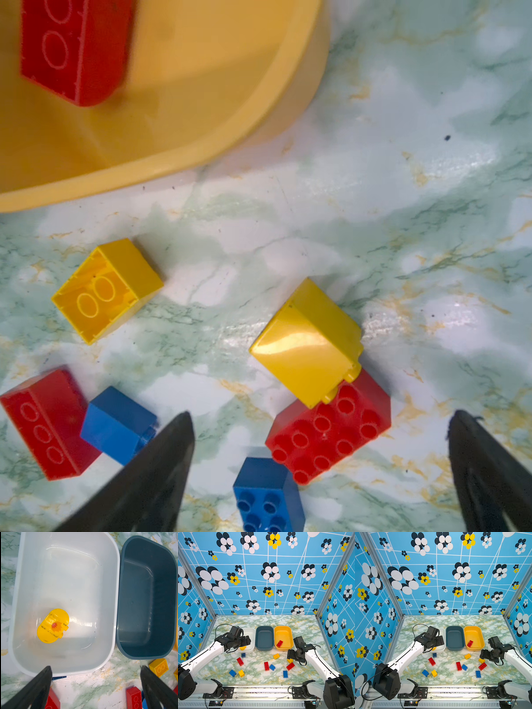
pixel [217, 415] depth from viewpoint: 0.199 m
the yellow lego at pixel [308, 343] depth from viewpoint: 0.126 m
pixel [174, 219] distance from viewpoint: 0.171 m
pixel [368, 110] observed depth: 0.121 m
